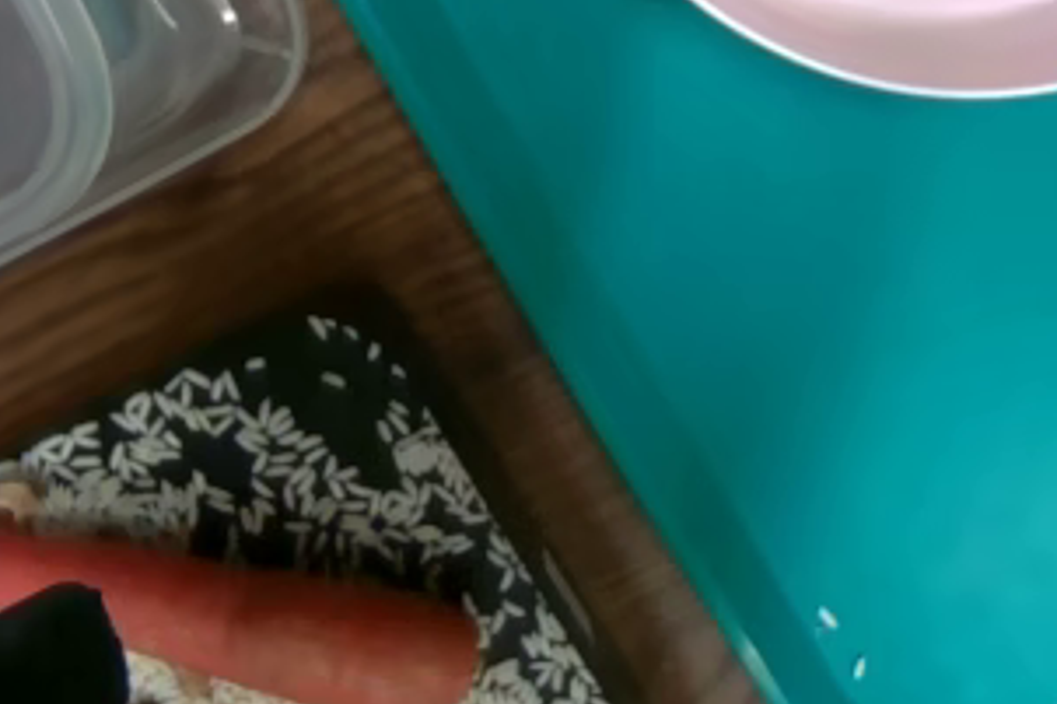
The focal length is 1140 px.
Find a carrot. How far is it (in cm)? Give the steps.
Position in the image: (362, 649)
Endpoints: (171, 658), (189, 558)
Size in pixels = √((189 - 171)² + (658 - 558)²) = 102 px
True size ≈ 2.1 cm
Depth = focal length · true size / size in pixels = 1140 · 2.1 / 102 = 23.5 cm
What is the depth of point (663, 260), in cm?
25.5
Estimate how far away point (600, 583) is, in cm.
27.8
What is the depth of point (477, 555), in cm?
26.9
